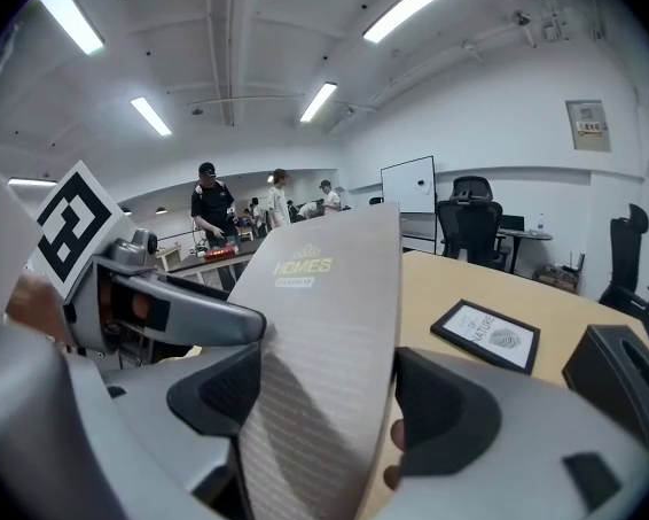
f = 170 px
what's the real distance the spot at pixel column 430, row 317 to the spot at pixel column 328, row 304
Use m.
0.34
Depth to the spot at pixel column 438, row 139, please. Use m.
2.07
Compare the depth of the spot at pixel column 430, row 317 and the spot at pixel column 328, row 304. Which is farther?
spot at pixel column 430, row 317
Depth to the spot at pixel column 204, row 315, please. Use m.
0.09
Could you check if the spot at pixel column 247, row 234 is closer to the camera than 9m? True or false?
true
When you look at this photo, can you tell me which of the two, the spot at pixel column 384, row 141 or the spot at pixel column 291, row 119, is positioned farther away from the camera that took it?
spot at pixel column 291, row 119
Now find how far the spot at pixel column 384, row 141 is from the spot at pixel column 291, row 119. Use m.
2.43
